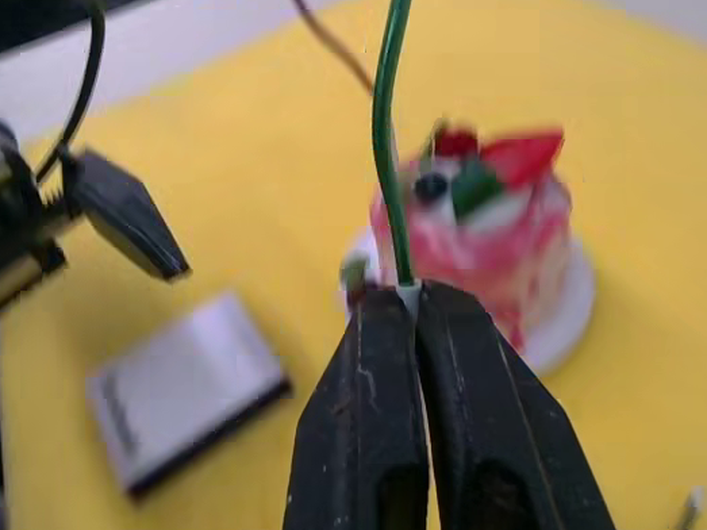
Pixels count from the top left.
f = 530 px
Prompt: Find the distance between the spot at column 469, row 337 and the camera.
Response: Close to 7.6 cm.

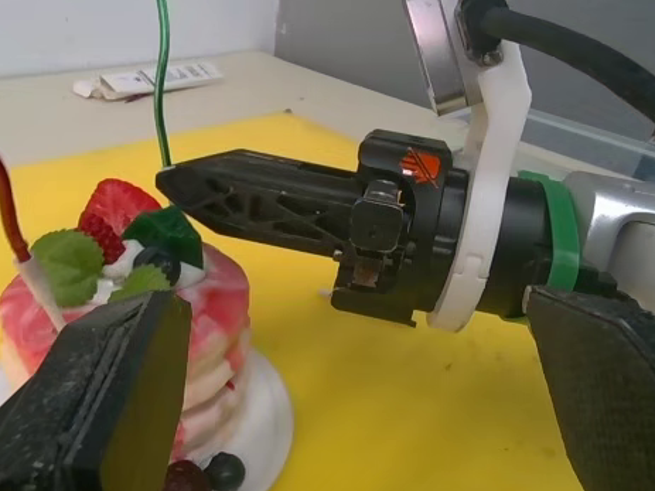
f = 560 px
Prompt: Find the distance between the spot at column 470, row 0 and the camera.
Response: Close to 14.9 cm.

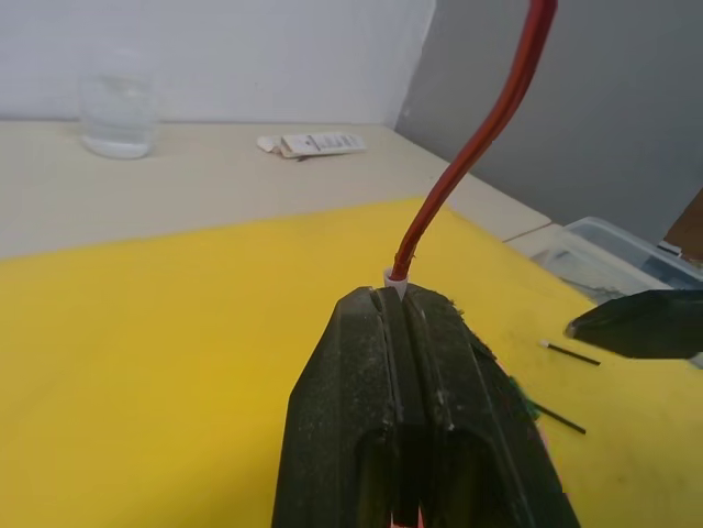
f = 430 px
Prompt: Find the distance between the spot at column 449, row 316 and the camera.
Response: Close to 7.6 cm.

